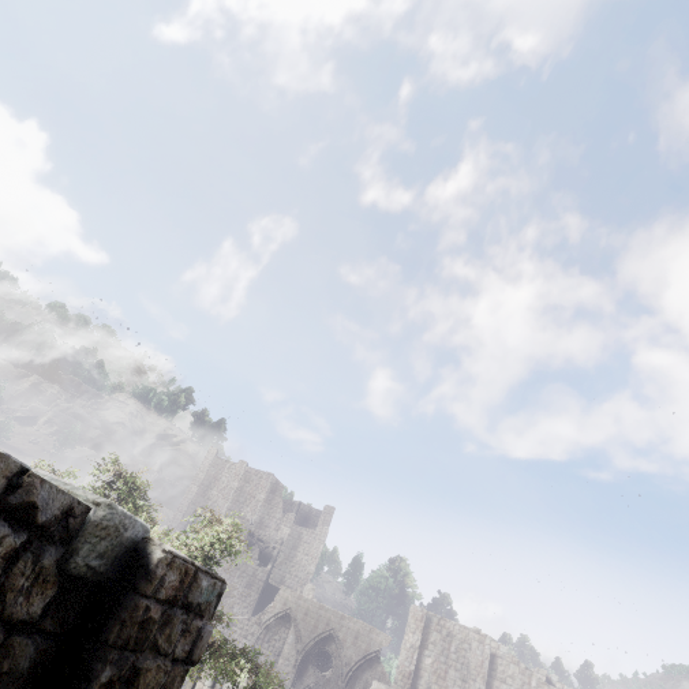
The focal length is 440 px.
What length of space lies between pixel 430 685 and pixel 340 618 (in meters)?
8.09

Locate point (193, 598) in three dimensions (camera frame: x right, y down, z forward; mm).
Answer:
(-1308, 2172, 3620)

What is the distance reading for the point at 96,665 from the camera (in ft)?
9.05

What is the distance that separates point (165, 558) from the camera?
10.4ft

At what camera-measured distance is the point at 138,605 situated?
2987 mm

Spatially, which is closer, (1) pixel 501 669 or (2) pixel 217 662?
(2) pixel 217 662

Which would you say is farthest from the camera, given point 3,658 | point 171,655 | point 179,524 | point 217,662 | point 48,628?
point 179,524

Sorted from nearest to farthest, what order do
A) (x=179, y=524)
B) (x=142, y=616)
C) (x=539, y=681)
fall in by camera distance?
1. (x=142, y=616)
2. (x=539, y=681)
3. (x=179, y=524)

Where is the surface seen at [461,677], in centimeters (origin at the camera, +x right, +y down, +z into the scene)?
(864, 2538, 3410)

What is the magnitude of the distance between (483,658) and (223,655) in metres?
33.4

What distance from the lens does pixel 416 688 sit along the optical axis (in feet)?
112

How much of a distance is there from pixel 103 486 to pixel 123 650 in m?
9.74

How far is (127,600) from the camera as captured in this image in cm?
298

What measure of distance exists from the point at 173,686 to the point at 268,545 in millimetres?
53129

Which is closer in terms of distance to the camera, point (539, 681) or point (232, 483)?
point (539, 681)

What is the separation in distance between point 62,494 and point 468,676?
40.8m

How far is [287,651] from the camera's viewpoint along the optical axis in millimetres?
36242

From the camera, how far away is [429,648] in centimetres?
3550

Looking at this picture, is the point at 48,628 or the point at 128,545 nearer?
the point at 48,628

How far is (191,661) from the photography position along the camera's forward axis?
3.68 meters

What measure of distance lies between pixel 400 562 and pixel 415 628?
43584 mm

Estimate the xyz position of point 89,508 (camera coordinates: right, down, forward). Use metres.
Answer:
(-1.75, 1.12, 2.83)

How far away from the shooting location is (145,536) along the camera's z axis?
129 inches
